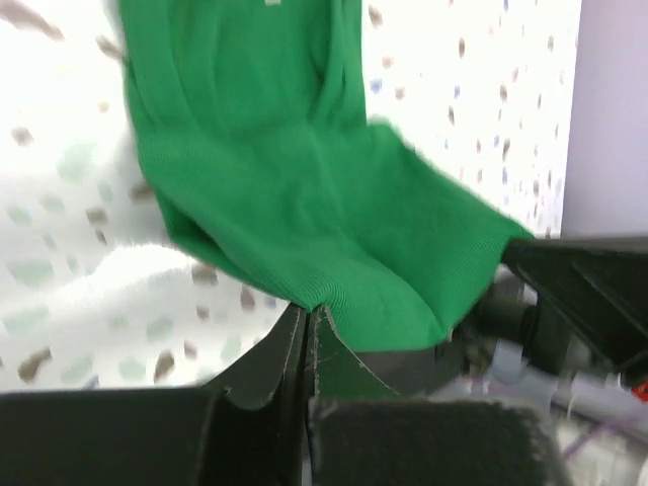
the spot at pixel [622, 310] observed depth:
189 mm.
the spot at pixel [602, 88] observed depth:
606 mm.
the spot at pixel [21, 345] observed depth:
219 mm.
the spot at pixel [58, 209] observed depth:
220 mm.
the spot at pixel [117, 289] observed depth:
246 mm.
the spot at pixel [633, 429] observed depth:
601 mm.
measured distance the spot at pixel [21, 345] to the spot at pixel [117, 289]:
56 mm.
